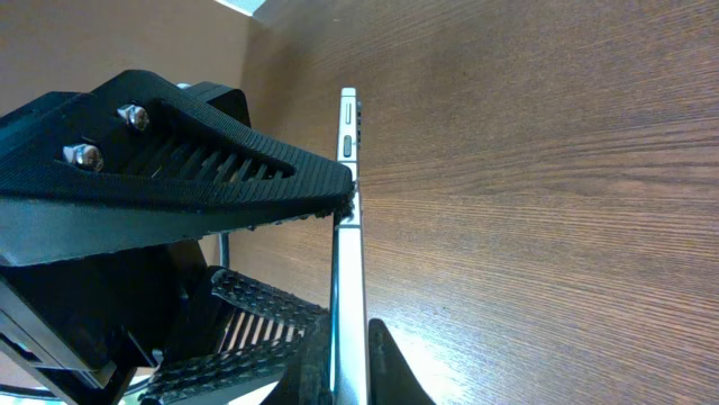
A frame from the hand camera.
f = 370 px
I'm trying to tell which is farther from the camera, the point at [546, 349] or the point at [499, 170].
point at [499, 170]
How far does the camera sit from the point at [417, 216] (m)?
0.367
How far from the camera would you say the point at [199, 156] is (m)?
0.105
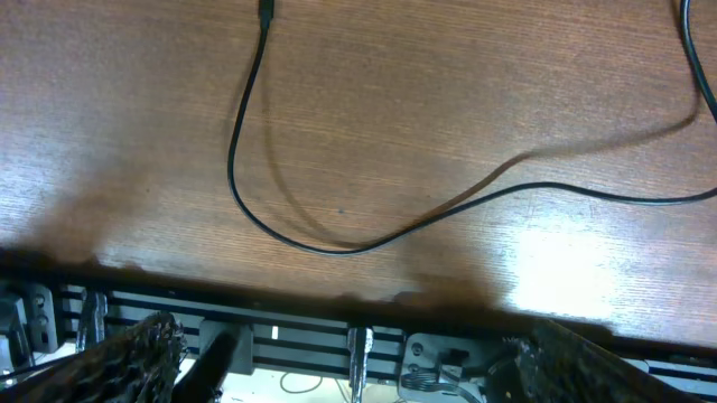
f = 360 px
I'm trying to tell which is farther from the camera, the point at [672, 355] or the point at [588, 101].
point at [672, 355]
How far does the camera sit from the point at [437, 37] (m)?
0.263
How far from the camera would you say the point at [411, 147] is (m)?
0.285
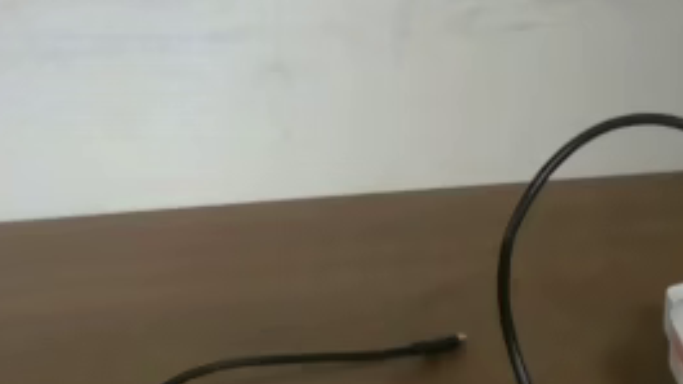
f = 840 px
I'm trying to tell which is farther from the camera, the point at [462, 153] or the point at [400, 364].
point at [462, 153]
How far does the camera sit from the point at [387, 217] (m)?
0.592
How far from the camera would you say the point at [362, 197] is (m)?
0.630
